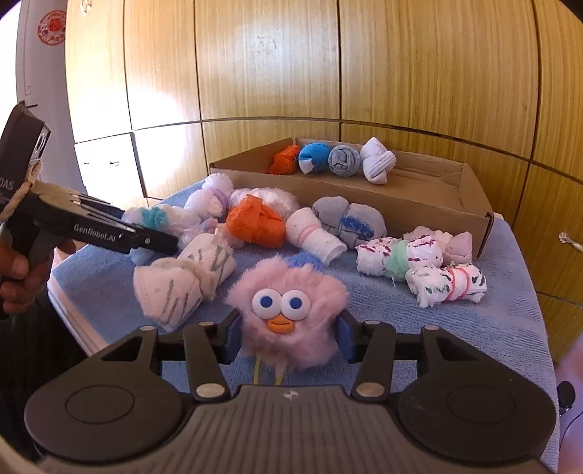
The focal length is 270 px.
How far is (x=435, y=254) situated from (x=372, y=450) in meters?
0.19

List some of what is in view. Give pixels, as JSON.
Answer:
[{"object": "open cardboard box", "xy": [419, 204]}]

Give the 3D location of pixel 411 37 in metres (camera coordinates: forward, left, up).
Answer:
(0.348, -0.223, 0.393)

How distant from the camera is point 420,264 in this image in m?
0.20

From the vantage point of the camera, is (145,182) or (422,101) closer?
(422,101)

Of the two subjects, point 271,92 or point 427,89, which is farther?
point 271,92

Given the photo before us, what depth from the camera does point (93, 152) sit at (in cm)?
100.3

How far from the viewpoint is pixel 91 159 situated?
1.04 metres

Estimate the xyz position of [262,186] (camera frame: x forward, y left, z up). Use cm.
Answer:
(31.7, 3.3, 7.6)

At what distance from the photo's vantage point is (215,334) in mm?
97

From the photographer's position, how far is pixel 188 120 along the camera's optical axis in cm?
70.6

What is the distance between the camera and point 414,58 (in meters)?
0.37

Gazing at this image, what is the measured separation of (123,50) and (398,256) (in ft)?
3.56

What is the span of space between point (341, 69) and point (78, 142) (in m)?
1.35

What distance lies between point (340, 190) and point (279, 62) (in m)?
0.44

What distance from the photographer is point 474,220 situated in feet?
0.68

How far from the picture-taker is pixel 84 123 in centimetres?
92.5

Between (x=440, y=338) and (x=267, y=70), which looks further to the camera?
(x=267, y=70)
